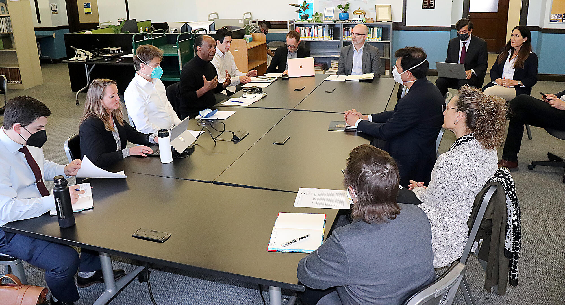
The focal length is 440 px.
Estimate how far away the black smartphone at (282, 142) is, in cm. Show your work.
Edges: (272, 143), (290, 136)
Real span parallel to the image plane: about 13.6 cm
Apparent span = sqrt((290 - 272)^2 + (143 - 136)^2) = 19 px
Depth = focal length * real span / apparent span = 440 * 13.6 / 19 = 314.9 cm
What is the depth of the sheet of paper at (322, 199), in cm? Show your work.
Edges: (294, 200), (350, 202)
Real span parallel to the image plane: about 28.5 cm
Apparent span = sqrt((350 - 294)^2 + (202 - 200)^2) = 56 px
Depth = focal length * real span / apparent span = 440 * 28.5 / 56 = 223.9 cm
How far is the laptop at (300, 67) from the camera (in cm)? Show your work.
Edges: (287, 67), (314, 67)
Real span parallel to the image plane: about 32.9 cm
Apparent span = 314 - 287 = 27 px
Depth = focal length * real span / apparent span = 440 * 32.9 / 27 = 536.1 cm
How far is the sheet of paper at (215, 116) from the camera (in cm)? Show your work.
Edges: (194, 118), (235, 111)
Real span parallel to the image plane: about 35.6 cm
Apparent span = sqrt((235 - 194)^2 + (118 - 111)^2) = 42 px
Depth = focal length * real span / apparent span = 440 * 35.6 / 42 = 373.0 cm
